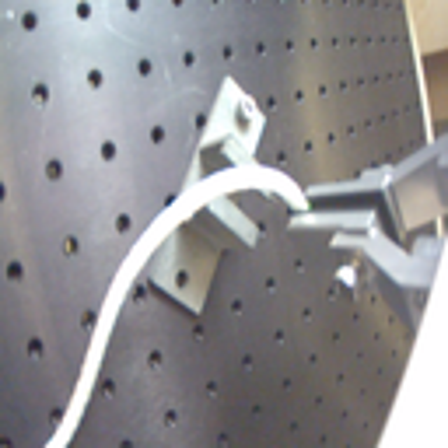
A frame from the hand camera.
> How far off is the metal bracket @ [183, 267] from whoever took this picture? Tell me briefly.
Roughly 16.4cm.
